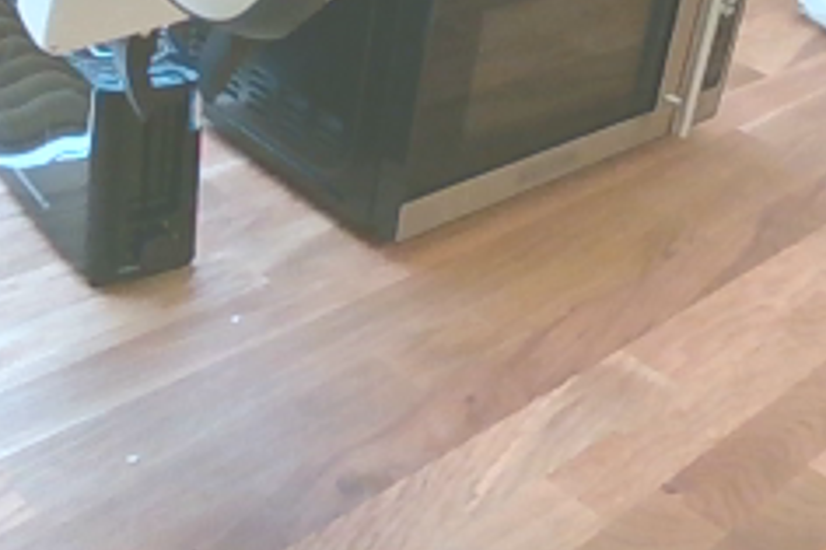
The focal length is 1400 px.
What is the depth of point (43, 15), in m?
0.718
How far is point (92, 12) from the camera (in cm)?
73.1
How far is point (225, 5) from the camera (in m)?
0.571
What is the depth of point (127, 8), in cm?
74.5
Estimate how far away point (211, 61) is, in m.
0.864
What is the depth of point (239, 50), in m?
0.849
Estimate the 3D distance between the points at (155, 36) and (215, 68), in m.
0.077
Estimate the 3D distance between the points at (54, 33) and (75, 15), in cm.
1.4
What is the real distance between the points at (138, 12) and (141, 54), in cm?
4.8
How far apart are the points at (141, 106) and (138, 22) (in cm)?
9.0
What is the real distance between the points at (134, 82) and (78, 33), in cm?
8.0
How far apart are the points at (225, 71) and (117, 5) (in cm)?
13.0
